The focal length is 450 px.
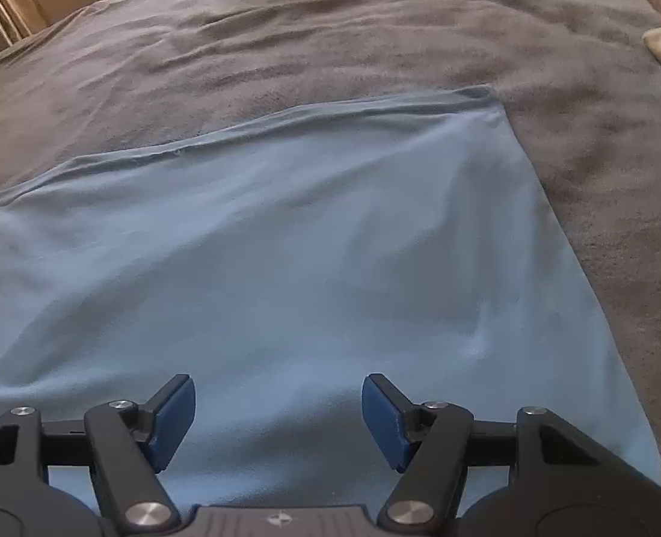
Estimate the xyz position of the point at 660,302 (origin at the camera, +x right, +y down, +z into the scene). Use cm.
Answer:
(17.5, 1.6, 19.0)

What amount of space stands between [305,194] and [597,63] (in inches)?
12.08

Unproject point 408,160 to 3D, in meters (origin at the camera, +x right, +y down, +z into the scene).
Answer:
(0.048, -0.066, 0.269)

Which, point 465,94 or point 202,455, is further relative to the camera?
point 465,94

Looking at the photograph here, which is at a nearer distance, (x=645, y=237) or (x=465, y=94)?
(x=645, y=237)

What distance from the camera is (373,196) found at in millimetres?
256

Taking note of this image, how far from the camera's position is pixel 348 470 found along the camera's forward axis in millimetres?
171

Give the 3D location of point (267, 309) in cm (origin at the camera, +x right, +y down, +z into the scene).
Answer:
(-3.2, 2.1, 22.4)

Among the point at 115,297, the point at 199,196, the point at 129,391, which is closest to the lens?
the point at 129,391

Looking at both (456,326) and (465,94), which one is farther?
(465,94)

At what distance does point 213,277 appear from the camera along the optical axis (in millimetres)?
241

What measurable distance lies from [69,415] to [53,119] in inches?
15.51

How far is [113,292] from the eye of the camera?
0.245 meters

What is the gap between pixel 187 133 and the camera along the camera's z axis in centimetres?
34.8

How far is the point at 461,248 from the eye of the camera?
0.226 meters

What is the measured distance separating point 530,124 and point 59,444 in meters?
0.318

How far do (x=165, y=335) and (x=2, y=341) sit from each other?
0.132 meters

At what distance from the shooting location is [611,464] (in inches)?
2.54

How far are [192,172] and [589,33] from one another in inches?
16.43

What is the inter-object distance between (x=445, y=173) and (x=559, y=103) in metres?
0.134

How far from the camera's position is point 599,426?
6.31 inches

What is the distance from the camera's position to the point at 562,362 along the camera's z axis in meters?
0.182

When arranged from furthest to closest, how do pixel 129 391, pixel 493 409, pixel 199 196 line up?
1. pixel 199 196
2. pixel 129 391
3. pixel 493 409
